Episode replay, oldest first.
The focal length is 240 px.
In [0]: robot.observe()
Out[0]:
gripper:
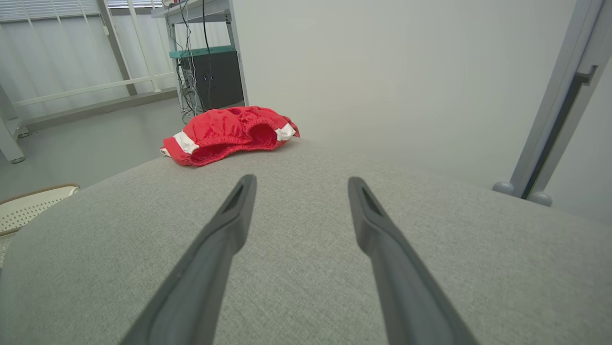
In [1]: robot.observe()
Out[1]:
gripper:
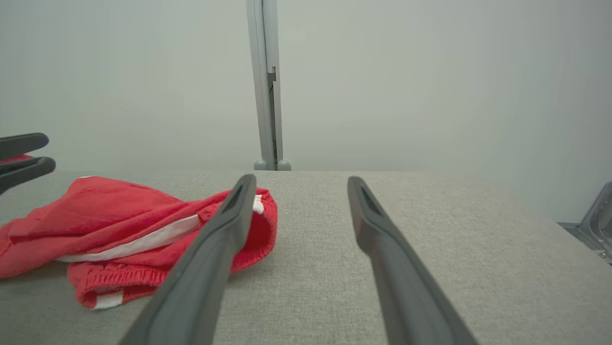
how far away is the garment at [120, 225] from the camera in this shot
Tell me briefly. 198 millimetres or so.
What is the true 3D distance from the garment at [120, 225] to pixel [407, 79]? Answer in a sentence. The distance is about 628 millimetres.
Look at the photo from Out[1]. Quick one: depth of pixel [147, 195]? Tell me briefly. Close to 235 millimetres.
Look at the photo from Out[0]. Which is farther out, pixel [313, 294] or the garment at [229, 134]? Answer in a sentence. It would be the garment at [229, 134].
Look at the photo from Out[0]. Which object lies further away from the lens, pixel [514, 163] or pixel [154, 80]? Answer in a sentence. I'd go with pixel [154, 80].
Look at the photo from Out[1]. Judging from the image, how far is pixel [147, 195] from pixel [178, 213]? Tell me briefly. Just about 64 millimetres.
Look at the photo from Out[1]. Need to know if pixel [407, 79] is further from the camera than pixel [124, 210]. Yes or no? Yes
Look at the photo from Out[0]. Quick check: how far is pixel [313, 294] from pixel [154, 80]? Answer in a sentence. It comes to 3390 millimetres.
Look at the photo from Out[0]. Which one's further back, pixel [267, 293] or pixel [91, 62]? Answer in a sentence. I think pixel [91, 62].
